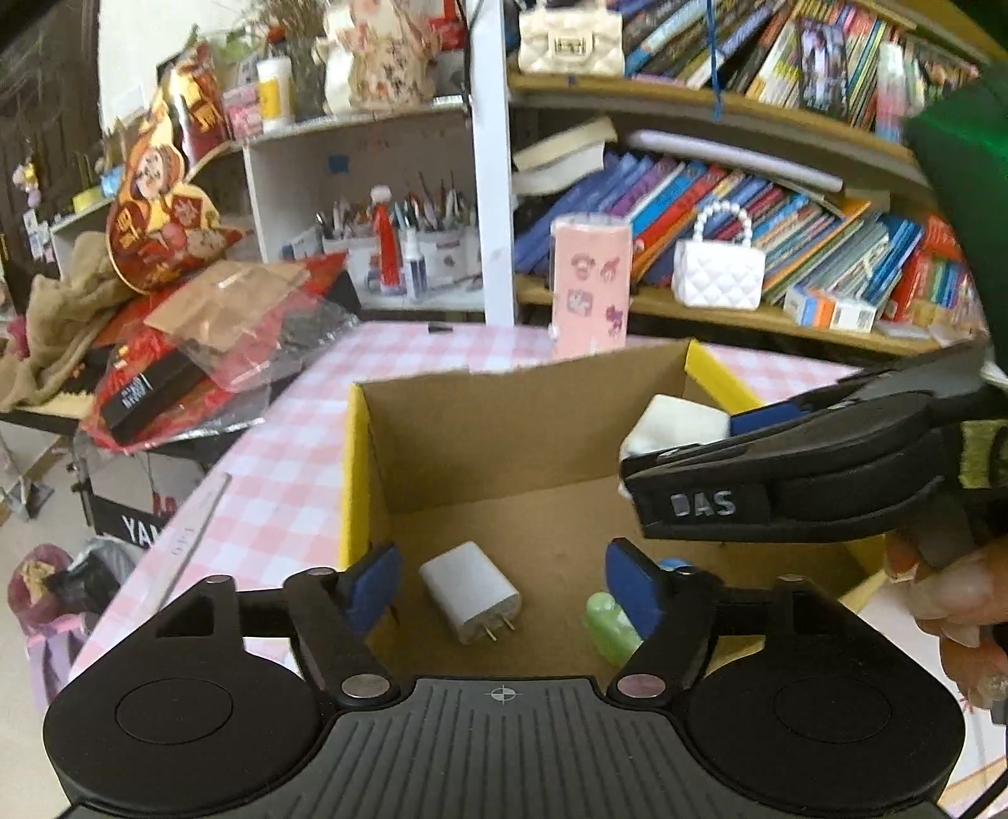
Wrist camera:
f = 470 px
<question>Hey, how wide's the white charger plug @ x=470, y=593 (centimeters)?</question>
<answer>I'd say 4.2cm.</answer>
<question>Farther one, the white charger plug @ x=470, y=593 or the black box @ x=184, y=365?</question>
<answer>The black box sits farther back.</answer>
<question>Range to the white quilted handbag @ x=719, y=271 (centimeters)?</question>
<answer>About 53.0cm from the camera.</answer>
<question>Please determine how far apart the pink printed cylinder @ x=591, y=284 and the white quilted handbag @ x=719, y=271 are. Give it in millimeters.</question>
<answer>It's about 211mm.</answer>
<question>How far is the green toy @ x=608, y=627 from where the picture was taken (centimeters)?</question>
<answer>Close to 22.8cm.</answer>
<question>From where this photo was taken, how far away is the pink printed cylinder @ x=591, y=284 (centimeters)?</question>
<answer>45.0cm or so.</answer>
